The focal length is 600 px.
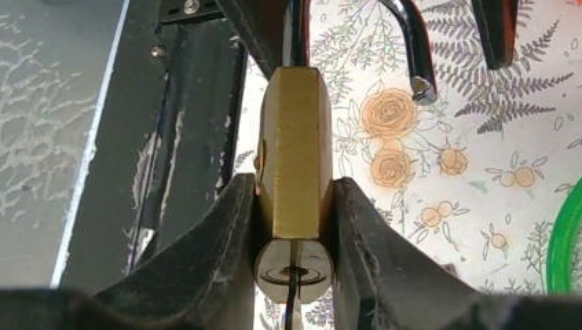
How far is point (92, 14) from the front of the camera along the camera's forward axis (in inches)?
22.08

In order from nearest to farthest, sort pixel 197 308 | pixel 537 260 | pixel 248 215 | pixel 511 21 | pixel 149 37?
pixel 197 308 → pixel 248 215 → pixel 511 21 → pixel 537 260 → pixel 149 37

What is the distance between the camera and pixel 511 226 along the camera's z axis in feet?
1.144

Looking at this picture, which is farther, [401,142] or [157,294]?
[401,142]

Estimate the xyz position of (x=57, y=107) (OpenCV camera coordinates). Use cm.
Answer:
(-20.5, -5.1, 52.2)

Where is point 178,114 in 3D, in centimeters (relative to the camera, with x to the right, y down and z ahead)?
(-8.9, -4.0, 47.2)

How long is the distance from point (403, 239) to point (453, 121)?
0.302m

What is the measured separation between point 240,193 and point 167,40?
406 millimetres

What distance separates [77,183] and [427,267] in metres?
0.430

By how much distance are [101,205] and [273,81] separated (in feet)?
1.189

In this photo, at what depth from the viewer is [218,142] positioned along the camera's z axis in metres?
0.446

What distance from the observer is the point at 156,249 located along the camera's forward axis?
42.7 centimetres

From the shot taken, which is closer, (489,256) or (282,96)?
(282,96)

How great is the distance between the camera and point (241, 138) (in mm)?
442

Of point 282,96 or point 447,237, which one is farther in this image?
point 447,237

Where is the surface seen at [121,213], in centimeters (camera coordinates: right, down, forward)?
(-12.5, 3.6, 44.8)

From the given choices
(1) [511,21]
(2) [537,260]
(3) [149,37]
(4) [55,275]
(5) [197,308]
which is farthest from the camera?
(3) [149,37]

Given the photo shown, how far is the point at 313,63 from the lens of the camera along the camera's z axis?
44.7cm

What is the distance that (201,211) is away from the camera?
0.427 meters

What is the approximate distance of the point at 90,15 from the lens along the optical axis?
56.2 cm

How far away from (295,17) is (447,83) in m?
0.277

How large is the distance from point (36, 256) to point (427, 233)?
292mm

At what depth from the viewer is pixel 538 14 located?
398 millimetres
